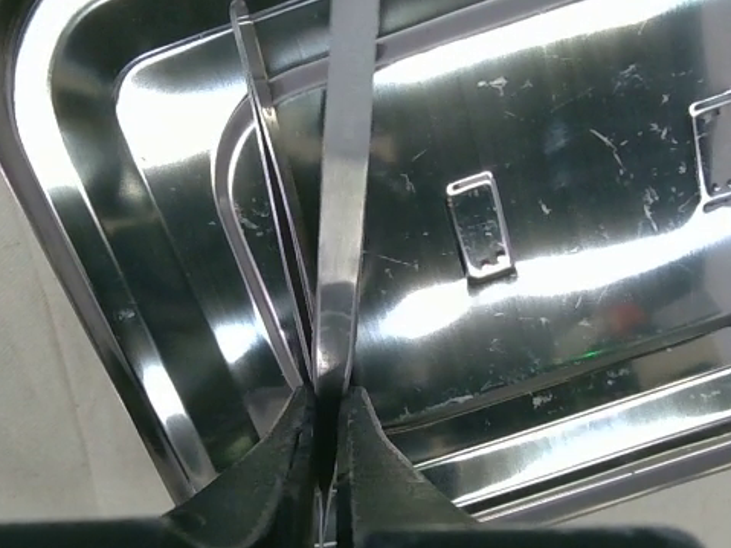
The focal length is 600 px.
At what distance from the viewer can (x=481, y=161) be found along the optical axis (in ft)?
0.451

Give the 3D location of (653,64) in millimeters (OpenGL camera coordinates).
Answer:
(65, 47, -134)

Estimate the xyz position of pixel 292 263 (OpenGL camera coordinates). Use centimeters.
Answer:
(-1.7, 0.2, -14.1)

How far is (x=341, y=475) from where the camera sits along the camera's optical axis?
0.296 ft

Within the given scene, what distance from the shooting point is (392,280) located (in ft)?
0.472

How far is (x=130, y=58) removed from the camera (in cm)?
12.6

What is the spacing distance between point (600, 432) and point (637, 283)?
4.3cm

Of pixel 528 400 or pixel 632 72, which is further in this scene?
pixel 528 400

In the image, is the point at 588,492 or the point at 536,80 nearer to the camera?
the point at 536,80

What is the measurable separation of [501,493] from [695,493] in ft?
0.194

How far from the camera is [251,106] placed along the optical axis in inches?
5.13

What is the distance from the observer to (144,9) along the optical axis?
123 mm

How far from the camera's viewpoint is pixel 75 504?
6.20 inches

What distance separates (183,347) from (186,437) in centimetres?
2.5

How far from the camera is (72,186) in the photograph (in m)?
0.131

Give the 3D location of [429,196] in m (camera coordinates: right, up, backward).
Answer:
(0.015, 0.018, -0.139)

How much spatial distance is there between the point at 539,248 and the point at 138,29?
102mm

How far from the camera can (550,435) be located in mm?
160

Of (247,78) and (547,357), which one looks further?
(547,357)

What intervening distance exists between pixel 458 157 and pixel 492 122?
11mm

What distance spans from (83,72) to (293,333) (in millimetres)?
73
